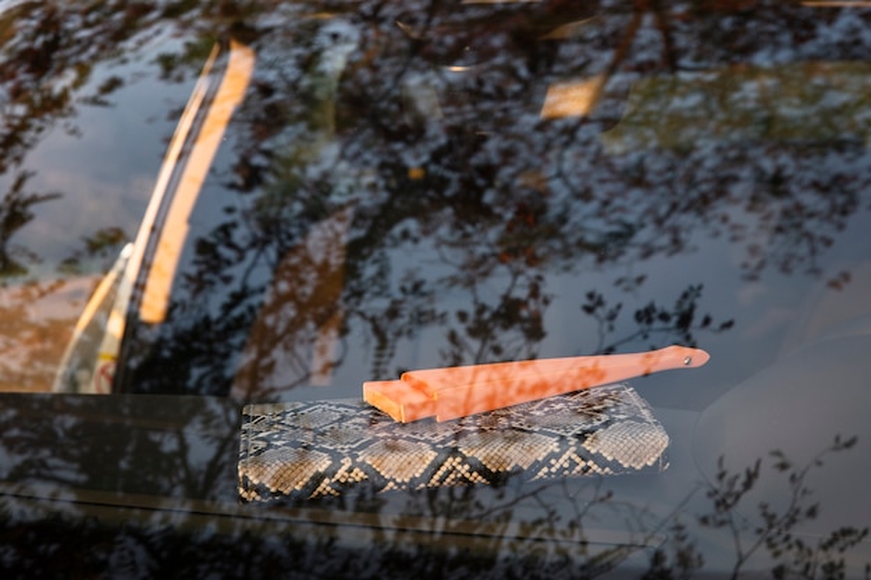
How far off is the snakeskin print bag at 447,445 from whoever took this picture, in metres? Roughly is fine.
0.73 metres.
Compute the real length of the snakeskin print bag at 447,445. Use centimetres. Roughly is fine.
Around 20 centimetres, longest side.
